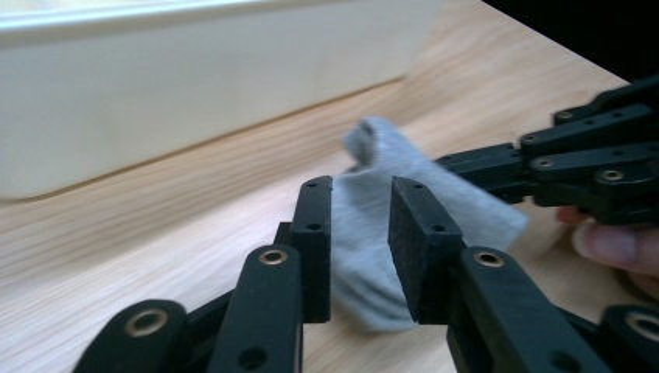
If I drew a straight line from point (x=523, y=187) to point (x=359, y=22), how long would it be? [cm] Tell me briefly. Somewhere around 12.1 cm.
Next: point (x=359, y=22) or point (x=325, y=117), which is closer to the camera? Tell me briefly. That would be point (x=359, y=22).
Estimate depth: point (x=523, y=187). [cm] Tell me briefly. Point (x=523, y=187) sits about 14.0 cm away.
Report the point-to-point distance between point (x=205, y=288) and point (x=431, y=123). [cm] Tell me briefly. Estimated: 18.3 cm.
